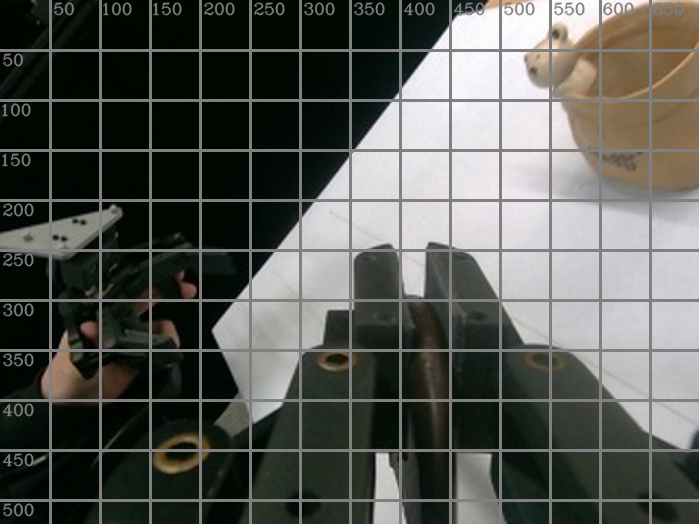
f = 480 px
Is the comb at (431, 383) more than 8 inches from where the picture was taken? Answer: Nope
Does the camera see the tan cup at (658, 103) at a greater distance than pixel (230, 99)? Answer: Nope
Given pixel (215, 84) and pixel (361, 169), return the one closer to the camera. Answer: Pixel (361, 169)
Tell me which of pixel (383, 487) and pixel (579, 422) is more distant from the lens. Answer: Pixel (383, 487)
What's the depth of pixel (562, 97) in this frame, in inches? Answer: 10.1 inches
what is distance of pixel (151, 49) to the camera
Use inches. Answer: 40.4 inches
